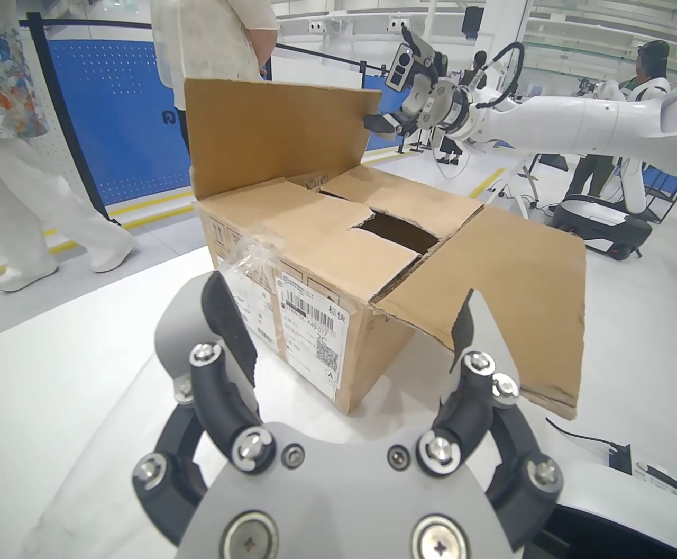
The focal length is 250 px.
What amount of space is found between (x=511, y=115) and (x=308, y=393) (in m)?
0.49

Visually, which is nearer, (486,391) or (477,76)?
(486,391)

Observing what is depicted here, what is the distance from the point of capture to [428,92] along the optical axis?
343 millimetres

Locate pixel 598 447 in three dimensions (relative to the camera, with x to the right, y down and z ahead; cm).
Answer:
(97.5, 64.3, 86.5)

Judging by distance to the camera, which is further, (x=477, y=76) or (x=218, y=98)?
(x=477, y=76)

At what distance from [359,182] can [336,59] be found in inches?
116.41

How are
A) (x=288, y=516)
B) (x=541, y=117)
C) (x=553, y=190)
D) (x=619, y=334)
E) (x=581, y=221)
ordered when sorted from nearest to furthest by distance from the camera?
(x=288, y=516), (x=541, y=117), (x=619, y=334), (x=581, y=221), (x=553, y=190)

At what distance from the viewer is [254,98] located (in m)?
0.25

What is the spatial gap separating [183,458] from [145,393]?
270mm

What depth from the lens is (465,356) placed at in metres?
0.09

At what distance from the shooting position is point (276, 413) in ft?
0.88

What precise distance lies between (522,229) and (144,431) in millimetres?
456

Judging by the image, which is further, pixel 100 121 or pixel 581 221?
pixel 581 221

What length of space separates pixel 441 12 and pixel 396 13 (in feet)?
2.88

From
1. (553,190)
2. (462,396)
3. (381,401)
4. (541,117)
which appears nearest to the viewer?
(462,396)

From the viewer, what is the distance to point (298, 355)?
0.28m

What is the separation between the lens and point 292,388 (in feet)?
0.95

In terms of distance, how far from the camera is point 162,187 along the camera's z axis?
71.00 inches

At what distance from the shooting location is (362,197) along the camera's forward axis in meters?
0.37

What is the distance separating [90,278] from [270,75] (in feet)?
6.58

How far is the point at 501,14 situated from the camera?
3.88 meters

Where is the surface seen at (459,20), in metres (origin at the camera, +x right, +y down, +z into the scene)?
(2.177, -4.939, 4.418)

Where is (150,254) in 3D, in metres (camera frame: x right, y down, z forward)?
(-1.137, -0.151, 1.437)
